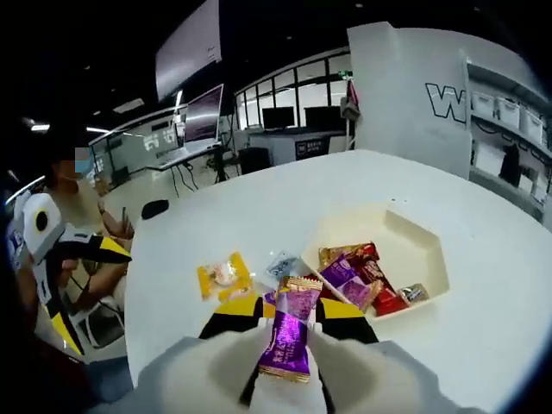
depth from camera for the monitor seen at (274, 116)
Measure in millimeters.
2532 mm.
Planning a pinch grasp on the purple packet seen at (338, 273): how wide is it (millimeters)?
33 mm.
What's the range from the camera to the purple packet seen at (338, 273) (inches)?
8.0 in.
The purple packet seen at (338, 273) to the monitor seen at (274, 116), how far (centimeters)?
284.4 cm.
